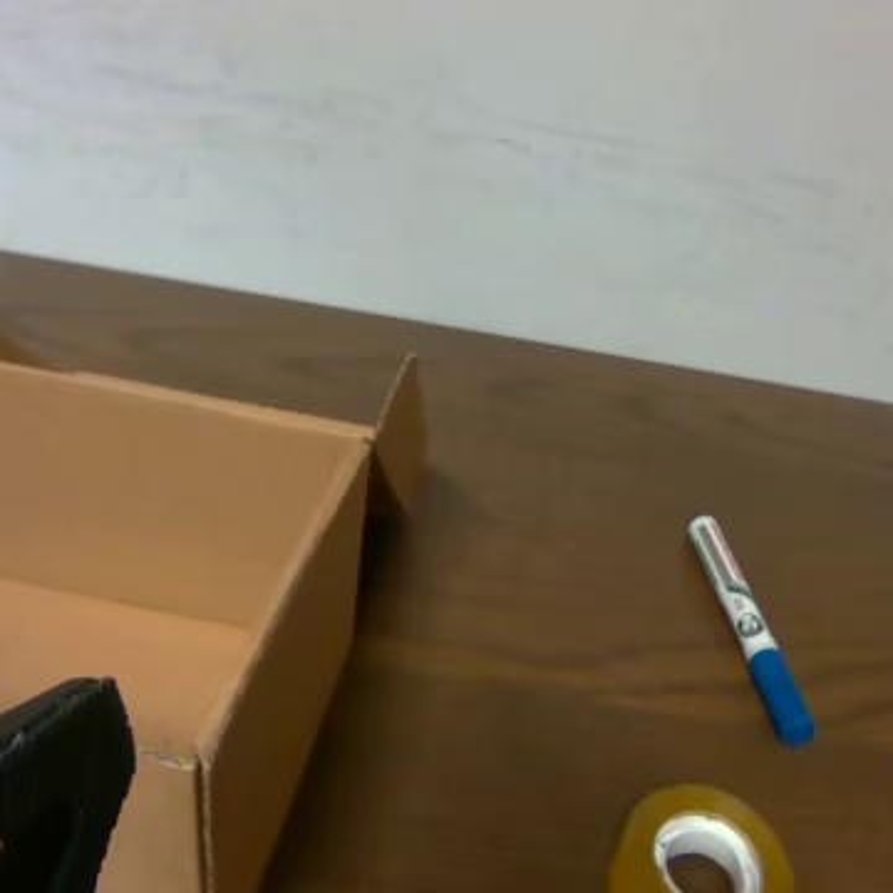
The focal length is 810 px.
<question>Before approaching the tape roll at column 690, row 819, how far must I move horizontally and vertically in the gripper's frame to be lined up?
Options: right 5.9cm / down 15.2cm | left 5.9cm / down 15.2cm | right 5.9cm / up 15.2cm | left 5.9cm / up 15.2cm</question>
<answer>right 5.9cm / down 15.2cm</answer>
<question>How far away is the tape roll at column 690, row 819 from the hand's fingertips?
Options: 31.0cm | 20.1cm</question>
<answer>20.1cm</answer>
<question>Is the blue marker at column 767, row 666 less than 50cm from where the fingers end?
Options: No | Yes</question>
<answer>Yes</answer>
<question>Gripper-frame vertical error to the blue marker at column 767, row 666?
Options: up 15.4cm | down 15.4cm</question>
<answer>down 15.4cm</answer>
